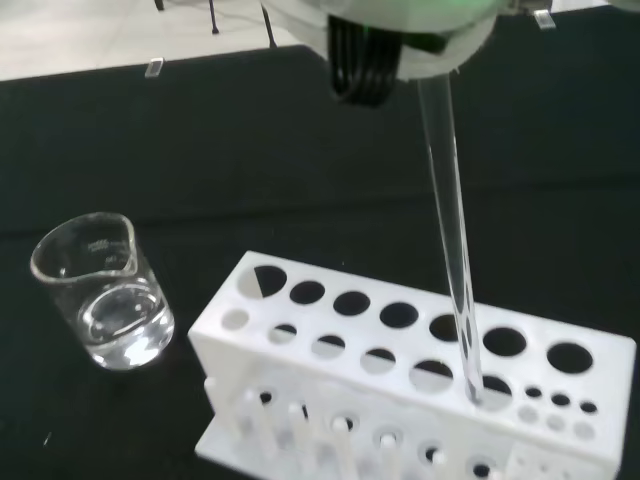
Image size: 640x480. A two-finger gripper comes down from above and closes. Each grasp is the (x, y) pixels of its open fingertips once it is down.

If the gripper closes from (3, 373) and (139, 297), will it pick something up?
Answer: No

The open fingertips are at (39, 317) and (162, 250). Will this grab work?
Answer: Yes

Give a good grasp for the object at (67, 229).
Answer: [[34, 307], [159, 245]]

